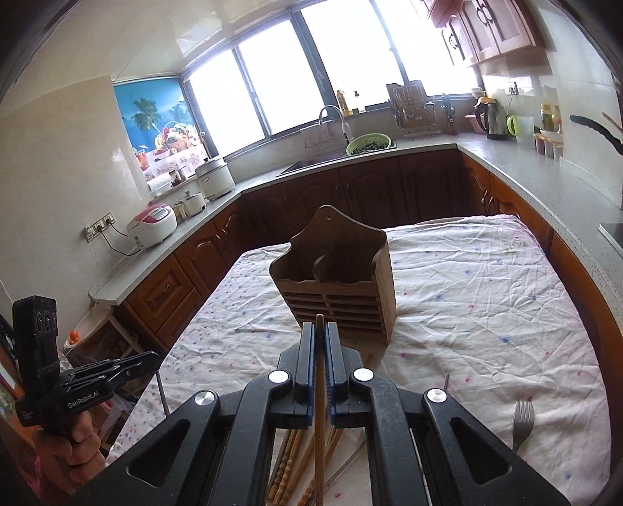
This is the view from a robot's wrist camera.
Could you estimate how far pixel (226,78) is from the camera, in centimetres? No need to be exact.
168
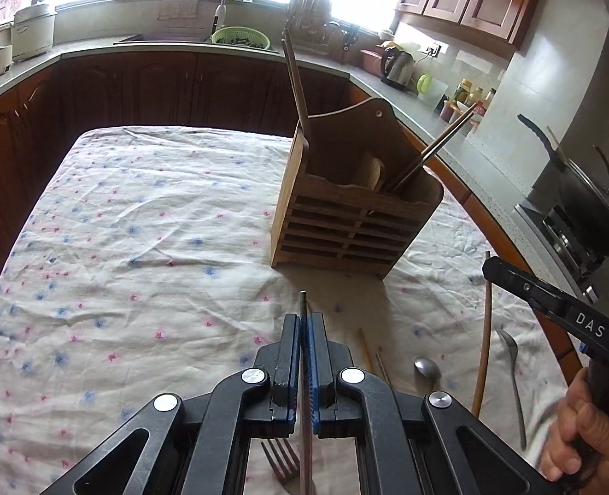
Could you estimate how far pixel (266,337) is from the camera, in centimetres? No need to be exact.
24
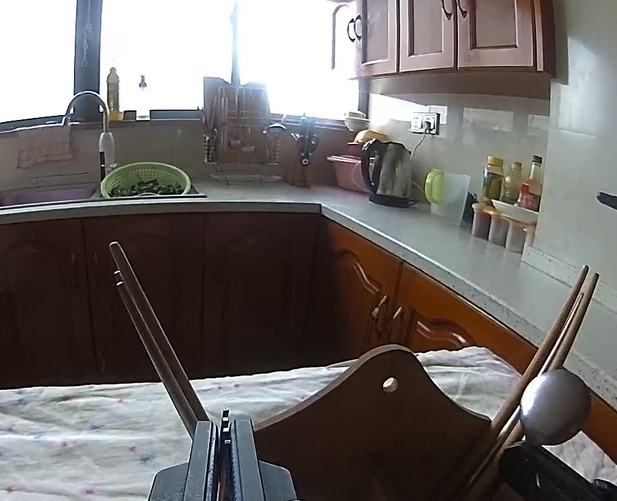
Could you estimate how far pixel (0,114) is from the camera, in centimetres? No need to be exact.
148
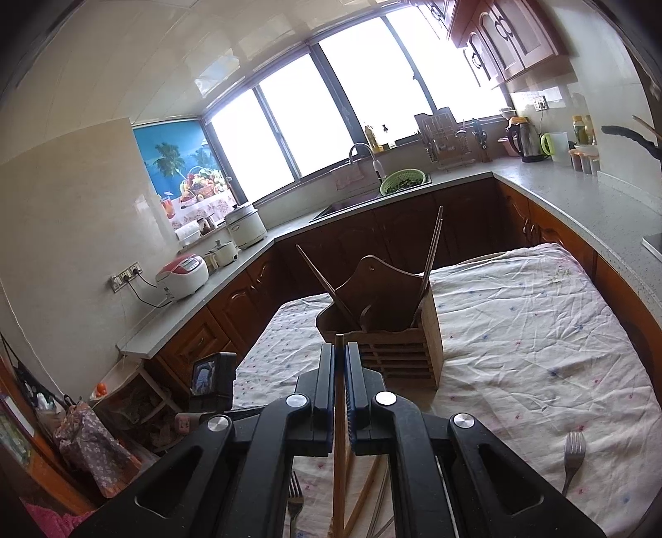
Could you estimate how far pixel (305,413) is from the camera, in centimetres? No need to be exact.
7
